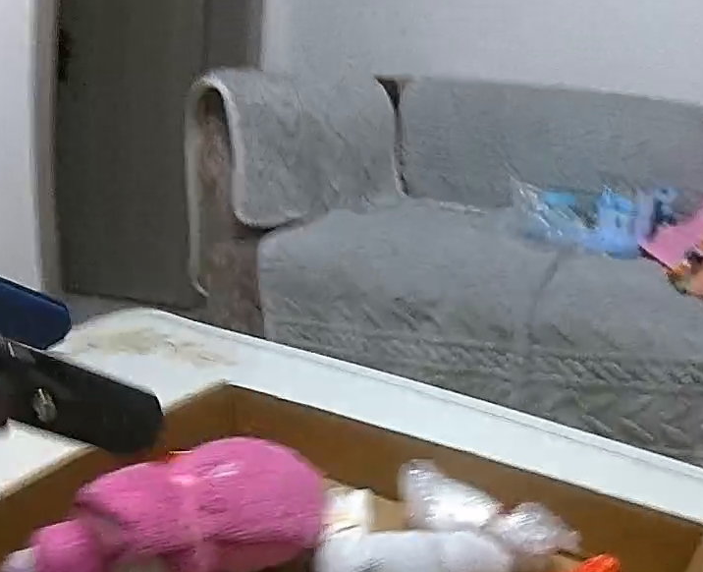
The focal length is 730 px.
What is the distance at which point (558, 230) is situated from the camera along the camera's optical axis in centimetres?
142.1

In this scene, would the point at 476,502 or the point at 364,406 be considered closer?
the point at 476,502

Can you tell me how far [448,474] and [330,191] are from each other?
4.316 feet

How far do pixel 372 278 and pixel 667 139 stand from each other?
2.470 ft

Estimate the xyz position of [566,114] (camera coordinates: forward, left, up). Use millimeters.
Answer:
(1655, -492, 424)

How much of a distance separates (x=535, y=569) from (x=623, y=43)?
159.9 cm

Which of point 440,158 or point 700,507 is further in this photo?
point 440,158

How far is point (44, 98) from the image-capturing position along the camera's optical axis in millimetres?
1614

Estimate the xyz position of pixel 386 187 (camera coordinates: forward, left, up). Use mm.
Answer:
(1832, -84, 251)

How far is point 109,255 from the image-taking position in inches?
102.78

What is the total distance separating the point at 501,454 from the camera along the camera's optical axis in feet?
1.57

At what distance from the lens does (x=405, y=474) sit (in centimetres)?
37.4

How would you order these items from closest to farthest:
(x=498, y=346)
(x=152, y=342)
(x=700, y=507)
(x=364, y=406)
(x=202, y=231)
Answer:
(x=700, y=507)
(x=364, y=406)
(x=152, y=342)
(x=498, y=346)
(x=202, y=231)

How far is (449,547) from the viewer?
11.47 inches

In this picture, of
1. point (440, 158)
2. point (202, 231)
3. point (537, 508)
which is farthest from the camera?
point (440, 158)

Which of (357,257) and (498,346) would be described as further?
(357,257)

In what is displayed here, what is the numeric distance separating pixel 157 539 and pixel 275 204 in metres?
1.29

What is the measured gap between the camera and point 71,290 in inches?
108.54

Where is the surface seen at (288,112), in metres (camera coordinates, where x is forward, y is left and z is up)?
(1.530, 0.138, 0.375)

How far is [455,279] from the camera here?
1281mm

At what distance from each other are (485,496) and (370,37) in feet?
6.11

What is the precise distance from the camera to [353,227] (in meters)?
1.57

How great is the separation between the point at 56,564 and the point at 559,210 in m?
1.31
